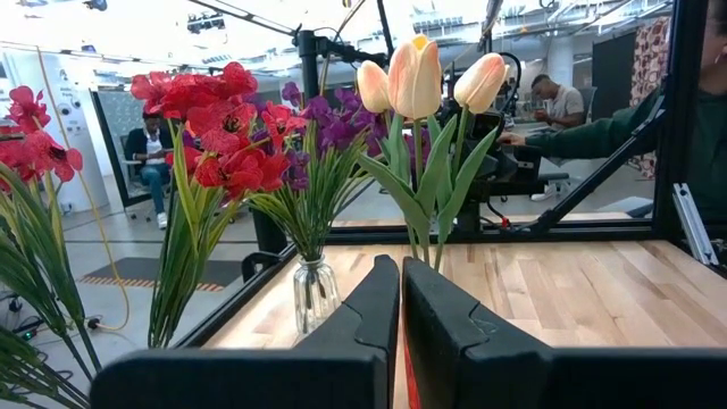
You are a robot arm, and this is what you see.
The estimated distance from the cream-yellow tulip at [415, 68] to the green stem at [466, 108] is 98 mm.
The camera depth at the green stem at [466, 108] is 290 mm.
The span of the cream-yellow tulip at [415, 68] from edge to edge is 31 mm.
The length of the cream-yellow tulip at [415, 68] is about 45 mm.
